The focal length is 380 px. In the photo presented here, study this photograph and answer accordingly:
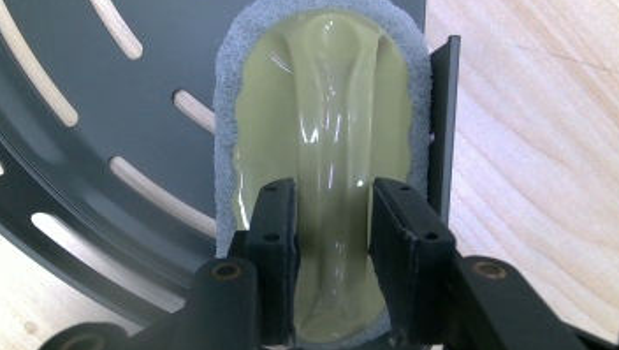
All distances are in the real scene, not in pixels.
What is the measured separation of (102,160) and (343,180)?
11.6 centimetres

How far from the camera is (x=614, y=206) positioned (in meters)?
0.171

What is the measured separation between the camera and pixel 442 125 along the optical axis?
0.363 feet

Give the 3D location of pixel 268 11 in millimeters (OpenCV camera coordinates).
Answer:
(-14, -56, 132)

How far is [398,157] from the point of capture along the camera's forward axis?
0.119 meters

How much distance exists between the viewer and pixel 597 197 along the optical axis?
171 millimetres

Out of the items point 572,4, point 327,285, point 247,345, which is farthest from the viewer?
point 572,4

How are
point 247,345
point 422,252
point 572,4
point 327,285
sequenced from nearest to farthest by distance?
point 247,345 → point 422,252 → point 327,285 → point 572,4

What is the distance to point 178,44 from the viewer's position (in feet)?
0.524

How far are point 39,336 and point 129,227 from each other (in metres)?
0.071

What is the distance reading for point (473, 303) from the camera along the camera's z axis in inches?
2.47

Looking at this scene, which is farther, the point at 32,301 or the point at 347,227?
the point at 32,301

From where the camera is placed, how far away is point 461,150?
0.168 meters

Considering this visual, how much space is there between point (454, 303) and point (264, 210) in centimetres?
4.4

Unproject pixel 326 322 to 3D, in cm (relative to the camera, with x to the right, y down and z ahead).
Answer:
(0.5, 4.1, 10.3)

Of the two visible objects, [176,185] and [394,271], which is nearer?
[394,271]

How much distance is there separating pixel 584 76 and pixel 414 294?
0.145m

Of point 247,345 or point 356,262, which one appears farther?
point 356,262

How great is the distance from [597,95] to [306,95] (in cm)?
13.7

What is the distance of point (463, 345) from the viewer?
0.068m

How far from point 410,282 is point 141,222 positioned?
13.1 centimetres

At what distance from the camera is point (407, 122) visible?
0.120 meters

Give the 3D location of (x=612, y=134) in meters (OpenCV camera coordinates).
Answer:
(0.131, -0.017, 0.167)
